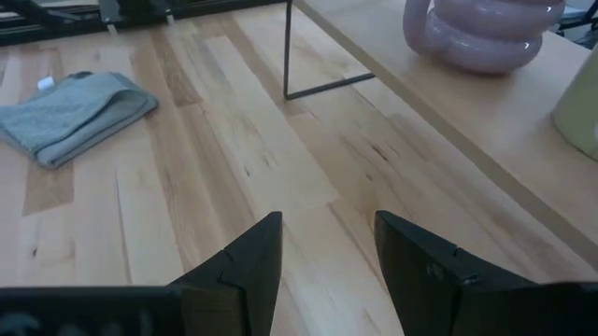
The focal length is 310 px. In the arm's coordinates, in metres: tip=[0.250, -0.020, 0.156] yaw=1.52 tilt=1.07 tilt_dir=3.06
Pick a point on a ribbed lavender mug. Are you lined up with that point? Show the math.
Ribbed lavender mug: pixel (480, 34)
Going straight down, the gripper lands: below the picture
Offset right in the picture ≈ 0.117 m
Offset up in the picture ≈ 0.157 m
Picture right, in the arm's axes = (cos(yaw), sin(yaw)) = (cos(1.52), sin(1.52)) = (0.051, 0.999)
Picture up, in the arm's axes = (-sin(yaw), cos(yaw)) = (-0.999, 0.051)
Move = offset right * picture right + offset up * picture up = 0.117 * (0.051, 0.999) + 0.157 * (-0.999, 0.051) = (-0.151, 0.125) m
Target = tip + move = (0.250, -0.020) + (-0.151, 0.125) = (0.099, 0.105) m
Distance to move = sqrt((-0.151)^2 + 0.125^2) = 0.196 m
Lined up (within 0.02 m)? 0.196 >= 0.02, so no
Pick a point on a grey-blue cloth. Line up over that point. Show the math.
Grey-blue cloth: pixel (52, 126)
Going straight down, the gripper lands: below the picture
Offset right in the picture ≈ -0.309 m
Offset up in the picture ≈ 0.225 m
Picture right, in the arm's axes = (cos(yaw), sin(yaw)) = (cos(1.52), sin(1.52)) = (0.051, 0.999)
Picture up, in the arm's axes = (-sin(yaw), cos(yaw)) = (-0.999, 0.051)
Move = offset right * picture right + offset up * picture up = -0.309 * (0.051, 0.999) + 0.225 * (-0.999, 0.051) = (-0.241, -0.297) m
Target = tip + move = (0.250, -0.020) + (-0.241, -0.297) = (0.009, -0.317) m
Distance to move = sqrt((-0.241)^2 + (-0.297)^2) = 0.382 m
Lined up already (within 0.02 m)? 0.382 >= 0.02, so no
